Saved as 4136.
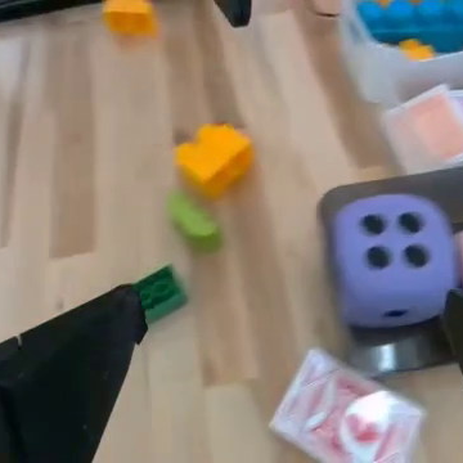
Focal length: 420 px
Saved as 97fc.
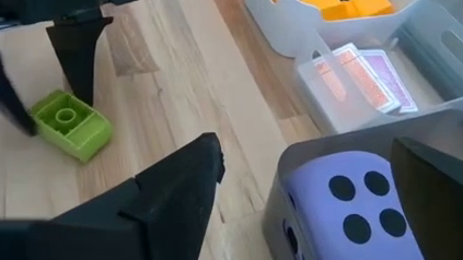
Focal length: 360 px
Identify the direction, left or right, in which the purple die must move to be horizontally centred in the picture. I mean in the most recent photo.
Left.
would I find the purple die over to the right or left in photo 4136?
Right.
